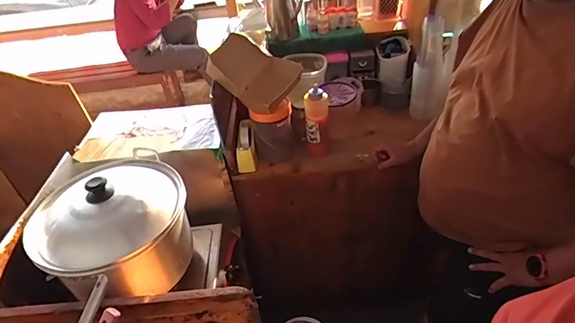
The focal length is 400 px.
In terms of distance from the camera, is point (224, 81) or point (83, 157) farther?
point (83, 157)

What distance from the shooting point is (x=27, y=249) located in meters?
0.78

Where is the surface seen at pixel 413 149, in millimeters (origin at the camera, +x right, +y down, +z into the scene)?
(356, -33, 1122)

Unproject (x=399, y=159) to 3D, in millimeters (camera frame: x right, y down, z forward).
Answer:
(328, -5, 1162)

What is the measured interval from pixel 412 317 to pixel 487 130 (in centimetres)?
98.4

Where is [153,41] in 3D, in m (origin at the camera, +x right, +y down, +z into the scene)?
(-0.886, -0.791, 2.624)

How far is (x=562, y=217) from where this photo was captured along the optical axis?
2.554ft

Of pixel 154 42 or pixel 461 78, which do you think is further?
pixel 154 42

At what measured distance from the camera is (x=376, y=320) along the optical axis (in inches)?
61.30

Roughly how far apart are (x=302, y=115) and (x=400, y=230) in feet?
1.75

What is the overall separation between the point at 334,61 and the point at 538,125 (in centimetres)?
84.6

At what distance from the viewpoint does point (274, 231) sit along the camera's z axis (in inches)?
55.06

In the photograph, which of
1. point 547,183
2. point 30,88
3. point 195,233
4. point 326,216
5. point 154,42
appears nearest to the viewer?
point 547,183

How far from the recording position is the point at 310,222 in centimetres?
139.0

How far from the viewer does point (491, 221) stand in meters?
0.89

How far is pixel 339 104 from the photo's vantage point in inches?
48.97

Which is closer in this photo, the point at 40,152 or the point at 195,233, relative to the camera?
the point at 195,233

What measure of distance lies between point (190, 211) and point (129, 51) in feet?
6.02

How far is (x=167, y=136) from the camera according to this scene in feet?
5.14

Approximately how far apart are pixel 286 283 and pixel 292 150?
0.59m

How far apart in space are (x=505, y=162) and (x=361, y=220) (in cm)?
63.4

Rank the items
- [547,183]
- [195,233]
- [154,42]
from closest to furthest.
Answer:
[547,183]
[195,233]
[154,42]

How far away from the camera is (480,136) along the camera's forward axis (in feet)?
2.70
